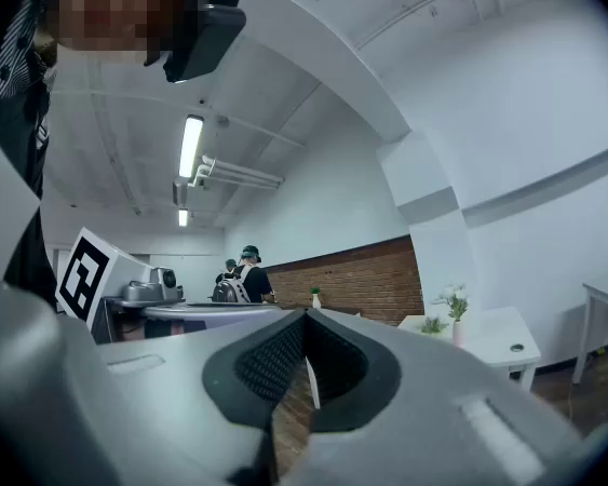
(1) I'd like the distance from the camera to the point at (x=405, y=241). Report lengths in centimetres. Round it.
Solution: 131
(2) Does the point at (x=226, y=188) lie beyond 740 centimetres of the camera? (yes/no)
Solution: No
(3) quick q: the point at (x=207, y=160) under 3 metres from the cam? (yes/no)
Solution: Yes
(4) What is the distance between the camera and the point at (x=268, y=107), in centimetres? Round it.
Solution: 157
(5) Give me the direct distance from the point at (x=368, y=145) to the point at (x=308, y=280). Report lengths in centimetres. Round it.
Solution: 183
